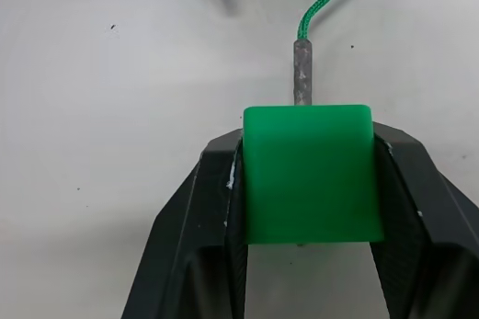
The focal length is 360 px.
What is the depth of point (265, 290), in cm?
7.7
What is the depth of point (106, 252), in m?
0.094
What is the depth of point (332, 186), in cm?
7.4
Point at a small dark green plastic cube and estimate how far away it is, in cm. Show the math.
Position in the image: (307, 172)
Opposite edges: (310, 105), (315, 242)
Span in pixels = sqrt((315 - 310)^2 + (242 - 105)^2) = 137 px
Actual span ≈ 2.8 cm
Distance from the camera = focal length * actual span / span in pixels = 360 * 2.8 / 137 = 7.4 cm
